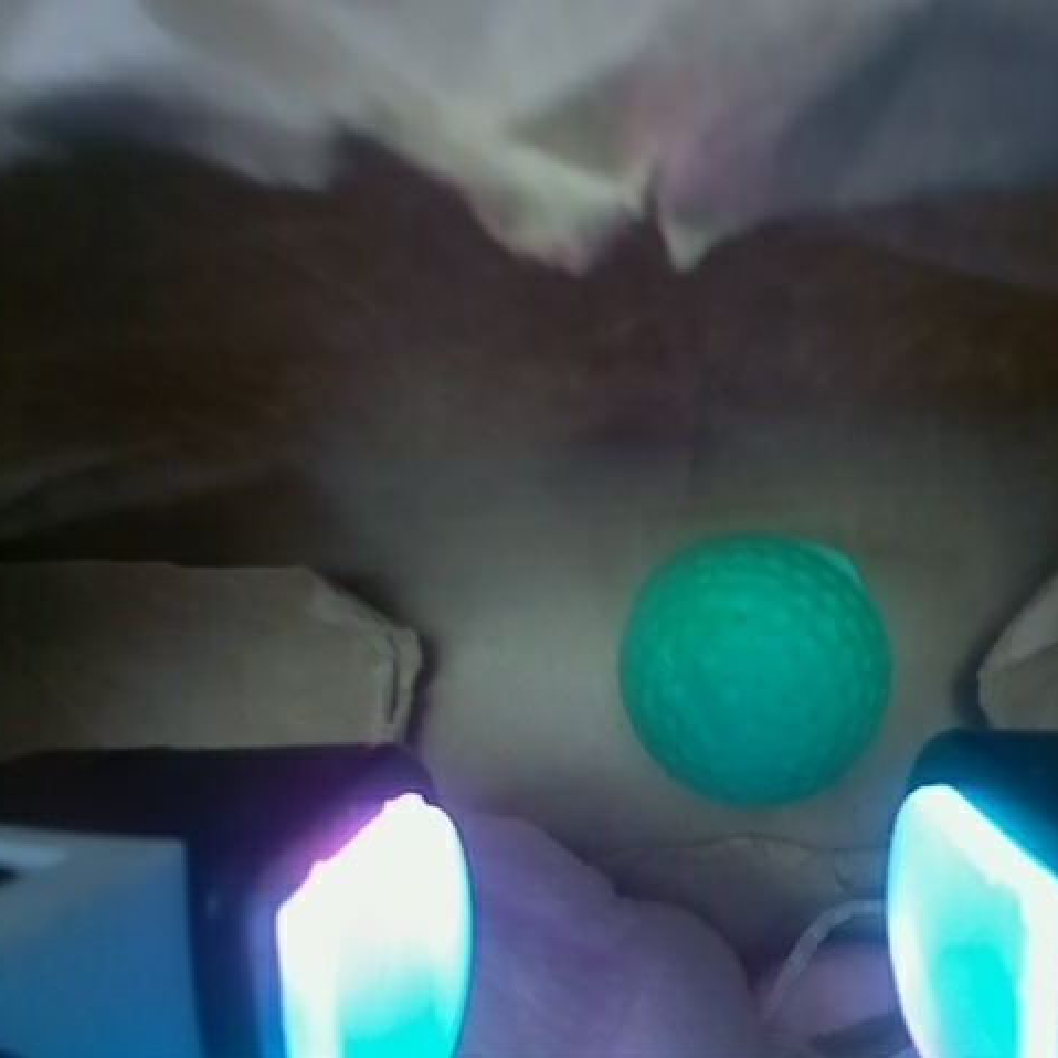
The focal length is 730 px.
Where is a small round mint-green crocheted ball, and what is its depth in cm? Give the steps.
Location: (756, 652)
Endpoints: (619, 669), (889, 669)
Apparent size = 889 - 619 = 270 px
Actual size ≈ 3.7 cm
Depth = focal length · actual size / apparent size = 730 · 3.7 / 270 = 10.0 cm
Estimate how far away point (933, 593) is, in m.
0.127
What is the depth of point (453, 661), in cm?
13.0
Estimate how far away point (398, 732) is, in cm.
12.6
